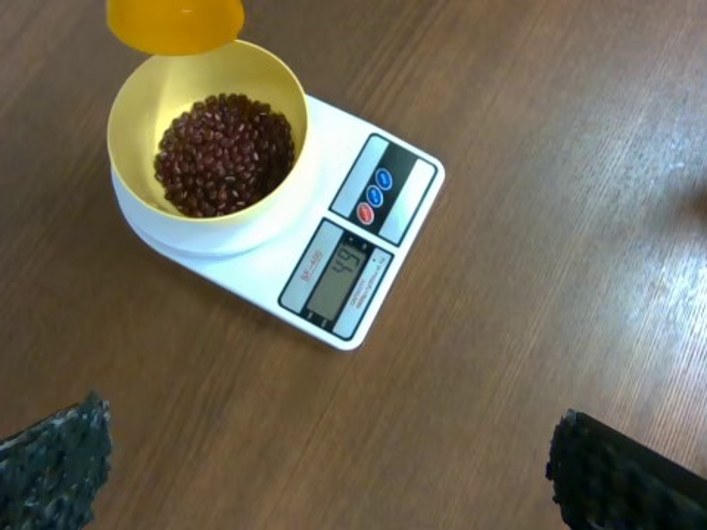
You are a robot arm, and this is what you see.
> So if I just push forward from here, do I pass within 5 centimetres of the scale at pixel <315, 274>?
Nope.
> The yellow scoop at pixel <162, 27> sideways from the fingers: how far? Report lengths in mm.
The lateral offset of the yellow scoop at pixel <162, 27> from the gripper fingertips is 88 millimetres to the left.
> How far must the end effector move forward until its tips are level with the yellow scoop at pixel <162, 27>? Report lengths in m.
The forward distance from the fingertips along the gripper's pointing direction to the yellow scoop at pixel <162, 27> is 0.197 metres.
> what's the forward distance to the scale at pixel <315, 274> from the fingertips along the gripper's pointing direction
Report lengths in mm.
Looking down the gripper's axis, the fingertips are behind the scale at pixel <315, 274> by 217 millimetres.
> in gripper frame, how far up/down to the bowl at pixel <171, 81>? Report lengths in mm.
In the end effector's frame, the vertical correction needed to align with the bowl at pixel <171, 81> is 44 millimetres up.
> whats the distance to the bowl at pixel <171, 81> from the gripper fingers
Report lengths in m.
From the fingertips, the distance to the bowl at pixel <171, 81> comes to 0.283 metres.
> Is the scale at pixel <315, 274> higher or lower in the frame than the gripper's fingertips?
In the frame, the scale at pixel <315, 274> appears higher than the gripper's fingertips.
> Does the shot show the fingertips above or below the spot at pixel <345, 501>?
The fingertips appear above the spot at pixel <345, 501> in the shot.
